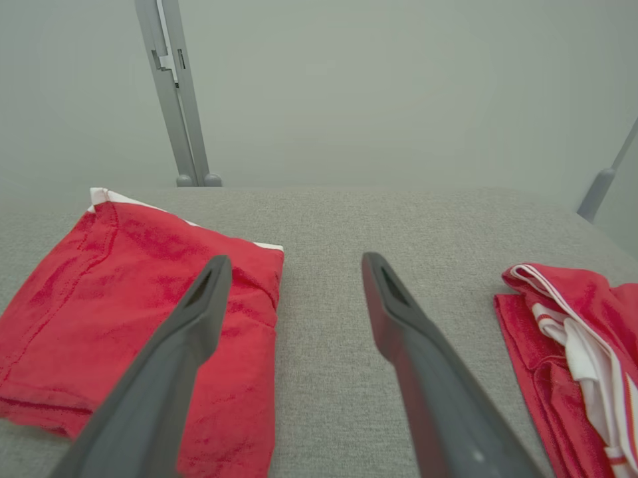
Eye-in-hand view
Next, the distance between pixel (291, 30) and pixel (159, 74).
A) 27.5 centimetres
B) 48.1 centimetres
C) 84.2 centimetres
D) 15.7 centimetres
A
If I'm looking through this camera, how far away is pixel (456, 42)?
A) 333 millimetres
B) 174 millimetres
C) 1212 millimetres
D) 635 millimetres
D
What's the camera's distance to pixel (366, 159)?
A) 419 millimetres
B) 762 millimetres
B
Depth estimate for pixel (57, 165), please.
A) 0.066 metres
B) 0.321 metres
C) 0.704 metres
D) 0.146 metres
C
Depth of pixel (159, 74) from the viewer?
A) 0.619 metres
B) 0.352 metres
A
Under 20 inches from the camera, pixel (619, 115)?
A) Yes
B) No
B
